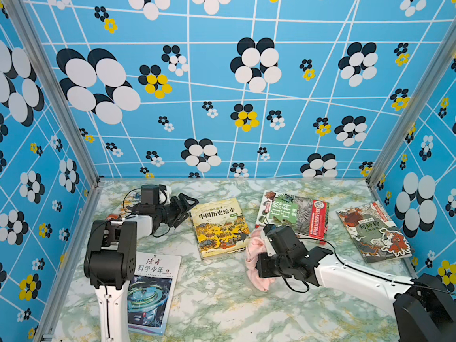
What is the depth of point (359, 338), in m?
0.829
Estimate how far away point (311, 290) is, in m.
0.920
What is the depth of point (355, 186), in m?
1.200
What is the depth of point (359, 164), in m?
1.196
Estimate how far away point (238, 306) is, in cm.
88.8
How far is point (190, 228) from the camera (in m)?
1.068
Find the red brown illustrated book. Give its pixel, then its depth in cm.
(378, 239), 102.2 cm
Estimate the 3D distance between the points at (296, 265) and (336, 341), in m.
0.332
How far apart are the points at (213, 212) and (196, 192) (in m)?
0.129
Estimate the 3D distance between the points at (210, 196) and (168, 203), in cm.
22.8
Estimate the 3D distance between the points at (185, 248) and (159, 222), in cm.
17.5
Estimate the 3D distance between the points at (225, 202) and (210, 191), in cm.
8.0
